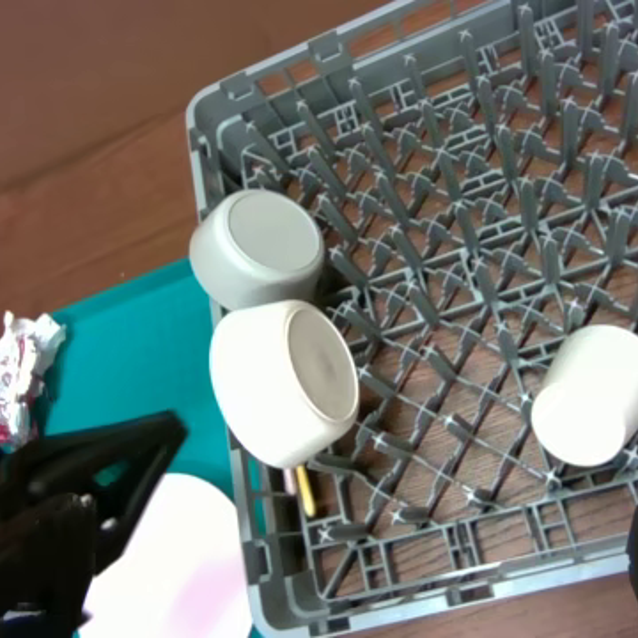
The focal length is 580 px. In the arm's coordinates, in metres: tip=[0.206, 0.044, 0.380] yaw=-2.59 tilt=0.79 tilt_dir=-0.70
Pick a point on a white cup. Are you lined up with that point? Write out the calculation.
White cup: pixel (603, 383)
Going straight down, the gripper lands at: (510, 508)
Offset right in the image: about 0.066 m
Offset up in the image: about 0.073 m
Image right, in the arm's axes = (cos(yaw), sin(yaw)) = (cos(-2.59), sin(-2.59)) = (-0.852, -0.524)
Image up, in the arm's axes = (-sin(yaw), cos(yaw)) = (0.524, -0.852)
Move = offset right * image right + offset up * image up = 0.066 * (-0.852, -0.524) + 0.073 * (0.524, -0.852) = (-0.018, -0.097) m
Target = tip + move = (0.206, 0.044) + (-0.018, -0.097) = (0.188, -0.053) m
Length of the move = sqrt((-0.018)^2 + (-0.097)^2) = 0.099 m
Lined up (within 0.02 m)? 0.099 >= 0.02, so no
